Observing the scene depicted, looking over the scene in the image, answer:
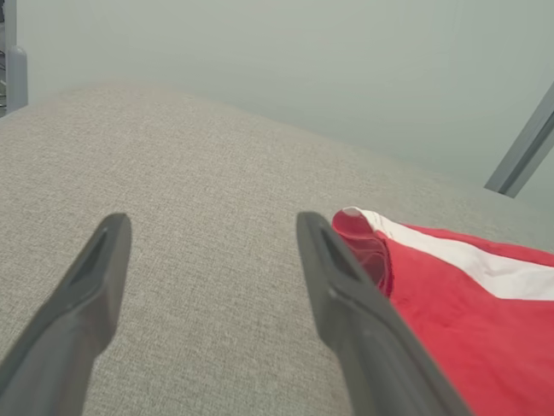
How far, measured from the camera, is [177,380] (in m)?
0.189

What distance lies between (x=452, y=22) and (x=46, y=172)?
2.131 ft

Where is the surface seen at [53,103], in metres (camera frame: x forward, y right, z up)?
(0.395, -0.227, 0.106)

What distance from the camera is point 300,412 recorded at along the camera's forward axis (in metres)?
0.197

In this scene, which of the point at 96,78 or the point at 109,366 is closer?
the point at 109,366

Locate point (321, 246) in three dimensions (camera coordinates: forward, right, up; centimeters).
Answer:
(9.3, 0.9, -0.8)

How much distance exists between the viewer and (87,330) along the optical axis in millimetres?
71

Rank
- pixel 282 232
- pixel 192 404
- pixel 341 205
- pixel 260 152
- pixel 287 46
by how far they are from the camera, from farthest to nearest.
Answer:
pixel 287 46 > pixel 260 152 > pixel 341 205 > pixel 282 232 > pixel 192 404

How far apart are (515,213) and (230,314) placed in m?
0.348

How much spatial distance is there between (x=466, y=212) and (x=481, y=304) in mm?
168

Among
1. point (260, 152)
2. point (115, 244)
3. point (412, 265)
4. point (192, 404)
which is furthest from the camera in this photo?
point (260, 152)

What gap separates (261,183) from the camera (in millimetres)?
345

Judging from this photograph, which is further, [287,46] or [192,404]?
[287,46]

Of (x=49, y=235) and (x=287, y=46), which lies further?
(x=287, y=46)

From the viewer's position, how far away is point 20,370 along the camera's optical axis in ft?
0.191

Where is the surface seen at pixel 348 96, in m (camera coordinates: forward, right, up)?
(0.756, 0.124, 0.198)

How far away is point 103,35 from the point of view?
744 mm

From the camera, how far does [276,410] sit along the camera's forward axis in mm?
194

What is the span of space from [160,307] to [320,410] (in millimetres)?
92

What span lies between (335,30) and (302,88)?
0.361 feet

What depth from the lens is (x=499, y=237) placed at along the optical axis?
381 millimetres

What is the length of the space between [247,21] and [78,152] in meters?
0.491

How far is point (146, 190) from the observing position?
292mm
